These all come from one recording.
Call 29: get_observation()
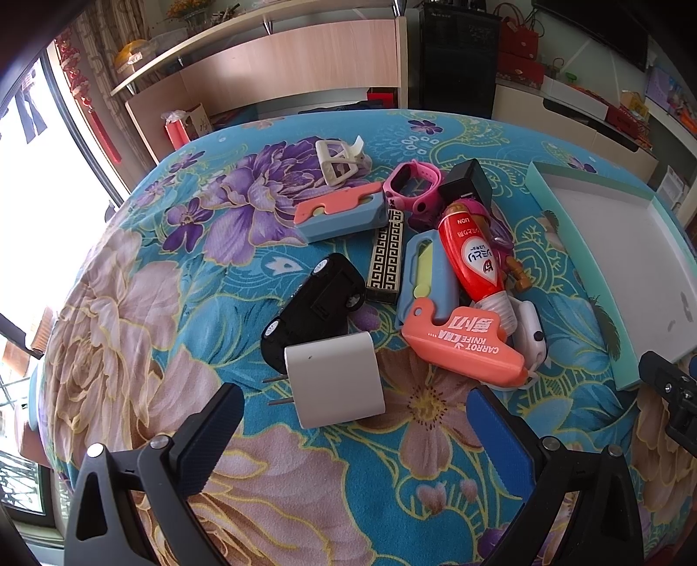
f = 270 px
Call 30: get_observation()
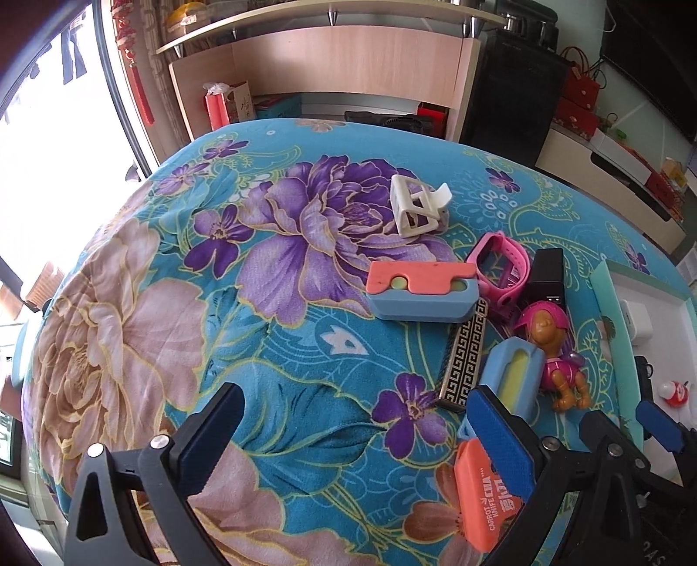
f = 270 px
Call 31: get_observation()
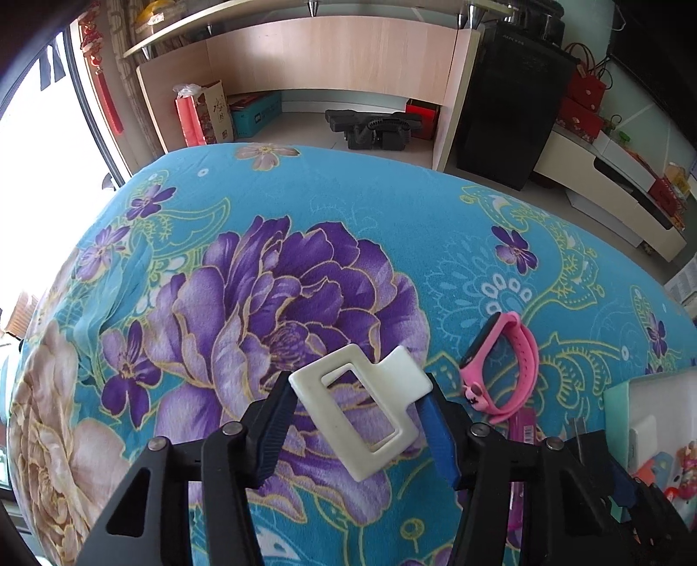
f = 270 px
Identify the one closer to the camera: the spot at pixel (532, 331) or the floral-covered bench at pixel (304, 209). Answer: the spot at pixel (532, 331)
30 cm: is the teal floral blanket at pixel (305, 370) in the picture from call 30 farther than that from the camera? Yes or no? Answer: no
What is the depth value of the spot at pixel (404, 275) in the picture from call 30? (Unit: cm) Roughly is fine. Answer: 16 cm
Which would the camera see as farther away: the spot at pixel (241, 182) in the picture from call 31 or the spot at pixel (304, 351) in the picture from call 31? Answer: the spot at pixel (241, 182) in the picture from call 31
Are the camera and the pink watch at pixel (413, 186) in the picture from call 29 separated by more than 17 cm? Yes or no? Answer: yes
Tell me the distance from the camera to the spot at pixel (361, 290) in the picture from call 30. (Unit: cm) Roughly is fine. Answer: 18 cm
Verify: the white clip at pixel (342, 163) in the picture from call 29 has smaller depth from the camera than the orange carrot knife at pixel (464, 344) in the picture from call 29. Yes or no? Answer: no
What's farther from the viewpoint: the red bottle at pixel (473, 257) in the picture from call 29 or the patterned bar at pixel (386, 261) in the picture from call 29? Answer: the patterned bar
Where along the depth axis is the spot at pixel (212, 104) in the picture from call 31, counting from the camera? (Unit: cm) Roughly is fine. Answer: 78 cm
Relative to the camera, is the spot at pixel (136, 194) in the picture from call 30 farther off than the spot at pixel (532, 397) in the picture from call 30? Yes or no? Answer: yes
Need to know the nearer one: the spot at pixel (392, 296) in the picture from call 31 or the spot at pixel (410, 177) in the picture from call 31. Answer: the spot at pixel (392, 296) in the picture from call 31
